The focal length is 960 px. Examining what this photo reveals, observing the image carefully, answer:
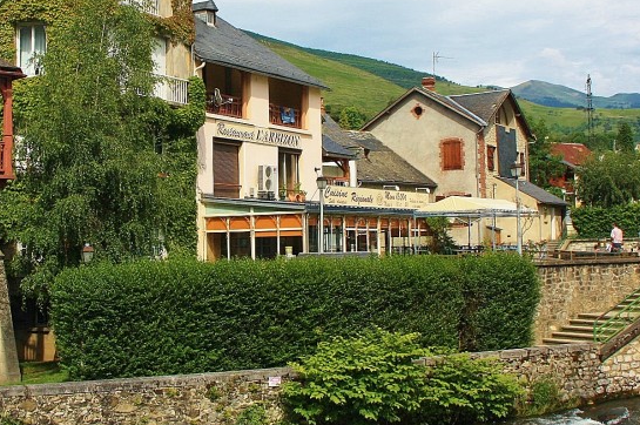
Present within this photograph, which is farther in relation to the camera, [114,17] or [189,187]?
[189,187]

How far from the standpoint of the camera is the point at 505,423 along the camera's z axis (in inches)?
903

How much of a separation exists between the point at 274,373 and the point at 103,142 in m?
7.28

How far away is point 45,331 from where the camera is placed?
24683 mm

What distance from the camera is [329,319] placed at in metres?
22.2

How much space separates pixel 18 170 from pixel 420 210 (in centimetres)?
1595

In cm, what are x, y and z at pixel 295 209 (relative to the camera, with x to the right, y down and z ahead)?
(-80, -10, 3062)

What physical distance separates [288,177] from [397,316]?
42.4 ft

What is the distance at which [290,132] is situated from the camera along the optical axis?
116ft

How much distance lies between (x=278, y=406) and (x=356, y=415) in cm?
167

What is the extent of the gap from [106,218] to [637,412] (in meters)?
14.0

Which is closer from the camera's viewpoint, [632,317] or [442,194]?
[632,317]

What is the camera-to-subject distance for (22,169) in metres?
23.6

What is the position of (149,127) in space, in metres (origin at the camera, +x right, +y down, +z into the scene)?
(-4.96, -2.48, 27.51)

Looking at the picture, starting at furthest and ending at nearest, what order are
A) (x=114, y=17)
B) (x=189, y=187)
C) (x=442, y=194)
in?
(x=442, y=194)
(x=189, y=187)
(x=114, y=17)

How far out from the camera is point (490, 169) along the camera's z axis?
172 ft

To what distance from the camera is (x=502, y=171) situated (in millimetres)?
54619

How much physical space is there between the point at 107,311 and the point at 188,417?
9.12ft

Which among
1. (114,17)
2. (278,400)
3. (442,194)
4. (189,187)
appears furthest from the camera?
(442,194)

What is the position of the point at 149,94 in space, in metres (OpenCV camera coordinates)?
(-4.60, -3.19, 25.52)

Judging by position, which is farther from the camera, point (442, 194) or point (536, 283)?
point (442, 194)

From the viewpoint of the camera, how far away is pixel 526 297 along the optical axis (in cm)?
2698

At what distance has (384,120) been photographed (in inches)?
2146
